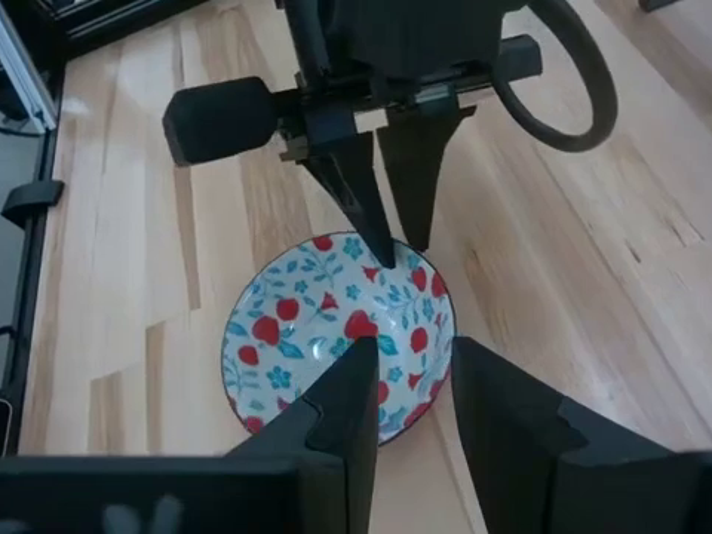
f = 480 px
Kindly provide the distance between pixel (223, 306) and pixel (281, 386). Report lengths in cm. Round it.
9
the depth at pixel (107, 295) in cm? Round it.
37
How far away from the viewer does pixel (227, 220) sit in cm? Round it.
37
